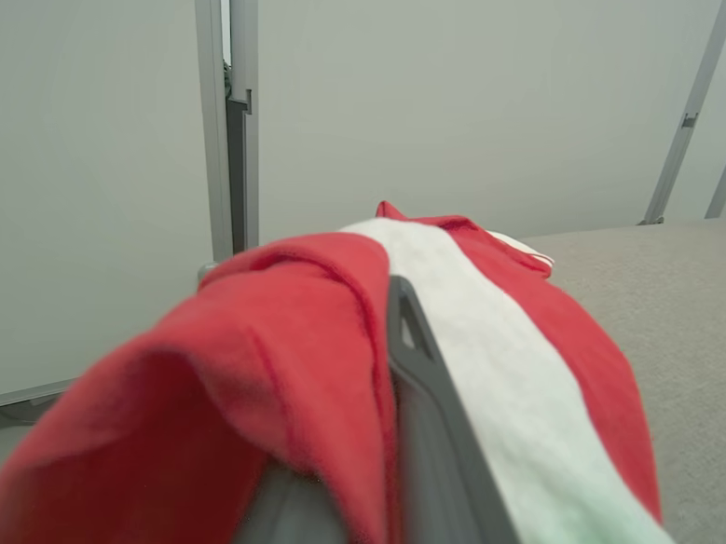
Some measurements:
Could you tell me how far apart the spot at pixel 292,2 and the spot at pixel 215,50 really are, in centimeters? Approximately 11.8 centimeters.
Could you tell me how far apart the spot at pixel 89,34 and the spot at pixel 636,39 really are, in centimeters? Approximately 93.1 centimeters.
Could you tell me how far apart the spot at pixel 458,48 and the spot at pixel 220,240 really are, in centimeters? Approximately 47.8 centimeters.
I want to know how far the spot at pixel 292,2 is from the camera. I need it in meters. The camera is 0.596 meters from the spot at pixel 292,2.
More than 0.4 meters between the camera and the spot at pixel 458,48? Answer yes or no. Yes.
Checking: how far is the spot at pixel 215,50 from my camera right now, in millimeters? Roughly 586 millimeters.
